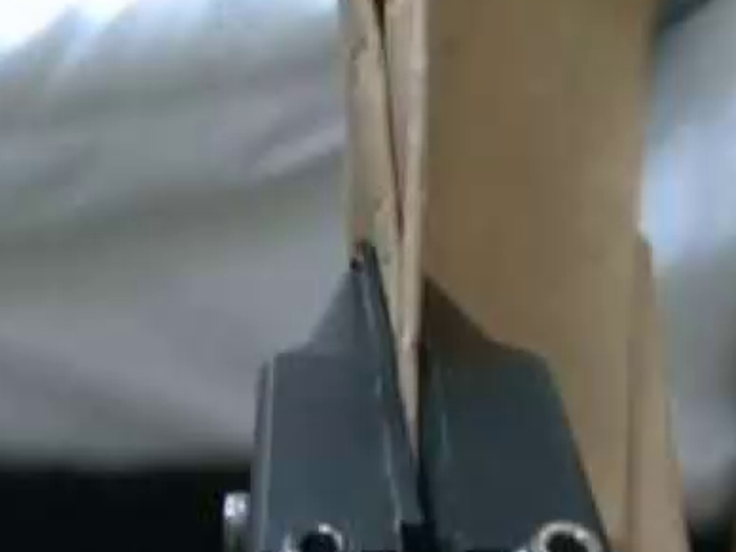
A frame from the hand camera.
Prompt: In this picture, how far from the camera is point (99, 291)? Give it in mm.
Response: around 504 mm

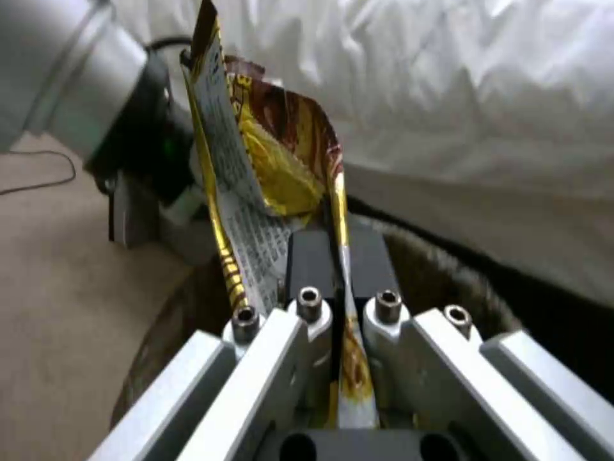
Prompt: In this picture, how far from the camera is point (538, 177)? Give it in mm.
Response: around 298 mm

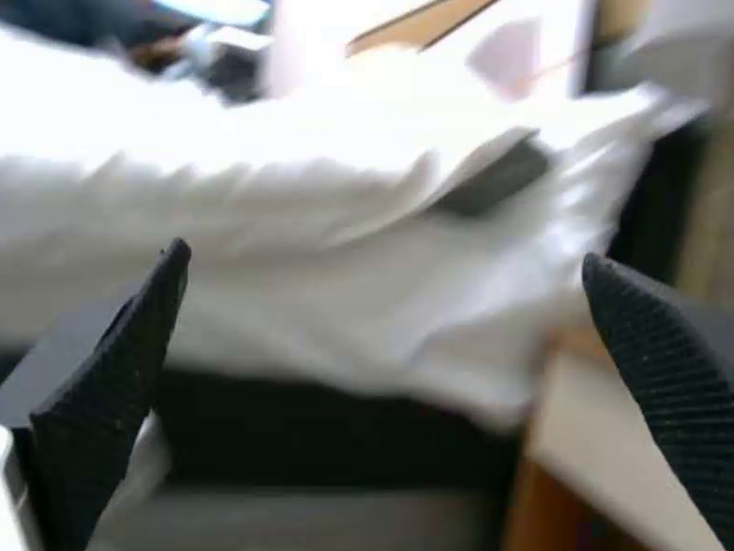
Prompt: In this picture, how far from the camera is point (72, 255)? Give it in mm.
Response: around 420 mm

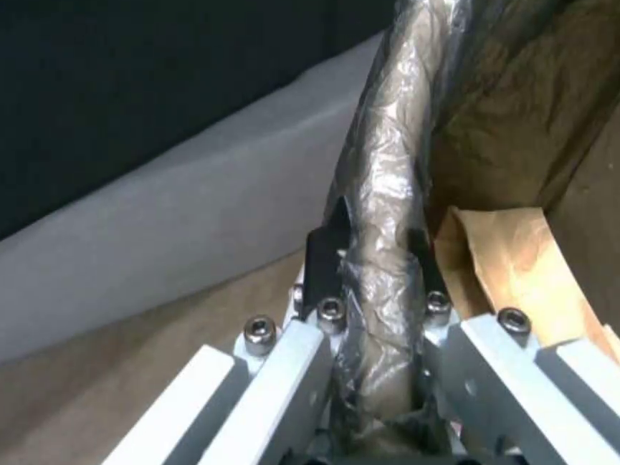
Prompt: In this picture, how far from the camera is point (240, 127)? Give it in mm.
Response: around 295 mm

